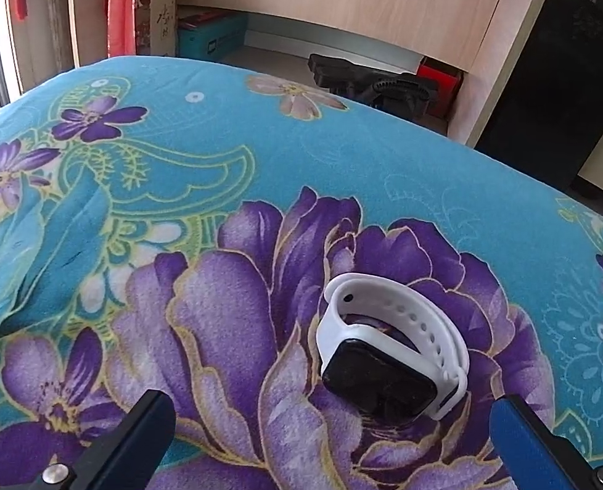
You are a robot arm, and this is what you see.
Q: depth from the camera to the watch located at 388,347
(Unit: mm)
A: Approx. 113 mm
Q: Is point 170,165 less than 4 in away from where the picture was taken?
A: No
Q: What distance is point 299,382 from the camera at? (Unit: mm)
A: Approx. 131 mm
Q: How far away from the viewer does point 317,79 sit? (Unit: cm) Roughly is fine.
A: Approx. 104 cm
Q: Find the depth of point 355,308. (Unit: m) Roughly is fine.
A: Approx. 0.15 m
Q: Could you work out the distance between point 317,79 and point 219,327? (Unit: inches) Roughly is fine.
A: Approx. 41 in
